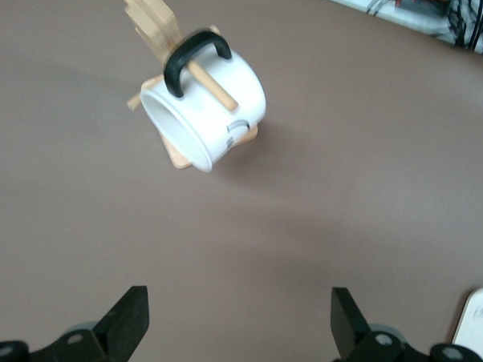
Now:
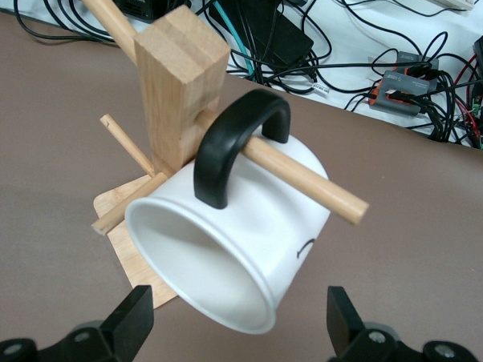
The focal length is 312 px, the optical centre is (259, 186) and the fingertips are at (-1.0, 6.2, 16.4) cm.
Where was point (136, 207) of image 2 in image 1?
[142, 95]
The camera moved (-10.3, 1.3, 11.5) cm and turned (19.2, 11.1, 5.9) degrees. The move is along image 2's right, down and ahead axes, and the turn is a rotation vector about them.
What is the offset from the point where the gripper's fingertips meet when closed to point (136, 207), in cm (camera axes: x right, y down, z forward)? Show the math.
In image 1: (142, 95)
Lens distortion: small
With the camera's turn undone = (142, 95) rotated by (-19.2, -11.1, -5.9) degrees = (68, 215)
Shift in x = 68 - 136 = -68 px
Pixels from centre = 68 - 259 = -191 px
Depth = (focal length · move right - pixels from centre · move ahead) / shift = (312 · (-10.3) - (-191) · 11.5) / (-68) = (-3213.6 - (-2196.5)) / (-68) = -1017.1 / (-68) = 15.0 cm
Right of the camera = (x - centre x) · depth / focal length = (136 - 259) · 15.0 / 312 = -5.9 cm
Down from the camera = (y - centre y) · depth / focal length = (207 - 186) · 15.0 / 312 = 1.0 cm
From the fingertips = (right, down, depth) - fingertips = (-5.9, 1.0, 15.0) - (-1.0, 6.2, 16.4) = (-4.9, -5.2, -1.4) cm
Is that point where the fingertips would close? no
